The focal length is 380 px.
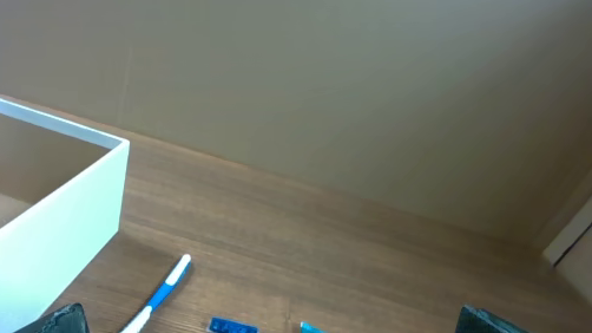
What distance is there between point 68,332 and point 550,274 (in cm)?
73.3

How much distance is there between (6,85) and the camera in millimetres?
572

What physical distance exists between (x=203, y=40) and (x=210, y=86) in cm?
6.6

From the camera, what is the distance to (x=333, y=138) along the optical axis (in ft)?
2.010

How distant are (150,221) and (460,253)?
457 mm

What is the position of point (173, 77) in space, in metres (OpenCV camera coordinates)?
(-0.183, -0.133, 0.569)

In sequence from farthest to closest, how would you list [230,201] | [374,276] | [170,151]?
[170,151] > [230,201] > [374,276]

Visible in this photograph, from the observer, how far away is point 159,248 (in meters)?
0.379

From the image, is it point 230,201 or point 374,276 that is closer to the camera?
point 374,276

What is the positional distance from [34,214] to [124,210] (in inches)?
7.82

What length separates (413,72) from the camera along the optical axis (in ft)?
1.877

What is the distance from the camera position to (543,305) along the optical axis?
1.740ft

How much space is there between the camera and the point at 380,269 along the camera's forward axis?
477mm

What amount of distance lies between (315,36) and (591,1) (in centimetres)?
37.3

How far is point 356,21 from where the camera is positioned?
0.542 metres

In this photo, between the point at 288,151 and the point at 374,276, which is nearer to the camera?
the point at 374,276

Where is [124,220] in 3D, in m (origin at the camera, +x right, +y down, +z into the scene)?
(-0.183, 0.057, 0.399)

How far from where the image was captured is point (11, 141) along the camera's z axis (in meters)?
0.344

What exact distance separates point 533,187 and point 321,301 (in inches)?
18.44

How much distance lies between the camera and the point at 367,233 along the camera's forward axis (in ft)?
1.813

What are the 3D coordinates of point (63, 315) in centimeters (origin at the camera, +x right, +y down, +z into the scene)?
(-5.0, 3.2, 7.9)

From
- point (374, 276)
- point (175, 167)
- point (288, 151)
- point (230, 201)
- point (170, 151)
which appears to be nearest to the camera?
point (374, 276)
